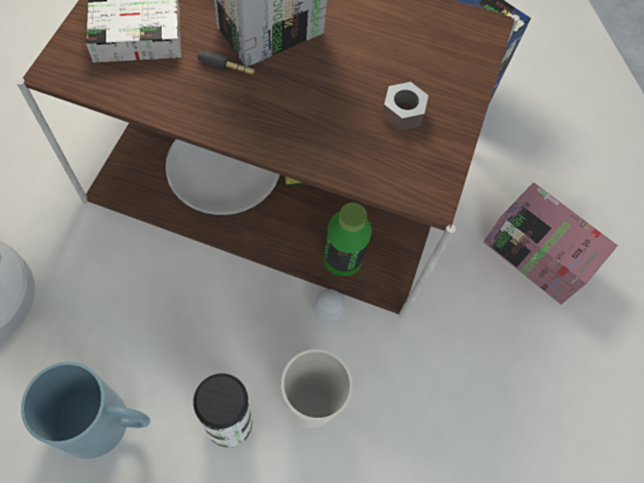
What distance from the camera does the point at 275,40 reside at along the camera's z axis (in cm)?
63.1

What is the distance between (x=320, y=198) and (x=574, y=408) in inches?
15.76

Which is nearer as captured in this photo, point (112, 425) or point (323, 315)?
point (112, 425)

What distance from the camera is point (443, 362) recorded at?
77.2cm

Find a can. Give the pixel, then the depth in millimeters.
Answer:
(223, 409), 598 millimeters

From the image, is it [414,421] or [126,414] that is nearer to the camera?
[126,414]

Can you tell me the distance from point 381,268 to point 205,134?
31.1 cm

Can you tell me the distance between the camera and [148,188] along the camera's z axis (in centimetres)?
83.7

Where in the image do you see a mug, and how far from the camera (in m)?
(74,408), 0.713 m

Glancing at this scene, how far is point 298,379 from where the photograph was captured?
706 mm

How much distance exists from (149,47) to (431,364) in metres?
0.477

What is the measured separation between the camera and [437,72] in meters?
0.653

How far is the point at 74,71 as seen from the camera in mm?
623

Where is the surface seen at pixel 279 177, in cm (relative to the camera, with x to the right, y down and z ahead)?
(-5.8, -8.6, 85.8)

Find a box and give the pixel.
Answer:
[133, 30]

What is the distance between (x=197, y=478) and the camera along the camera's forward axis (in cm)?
69.5

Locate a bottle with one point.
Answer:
[347,240]

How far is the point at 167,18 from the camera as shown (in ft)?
2.047

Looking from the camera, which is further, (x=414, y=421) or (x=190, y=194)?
(x=190, y=194)

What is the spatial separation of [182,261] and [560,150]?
549 mm

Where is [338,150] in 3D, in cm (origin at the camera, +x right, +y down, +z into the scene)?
(1.6, -8.6, 60.4)
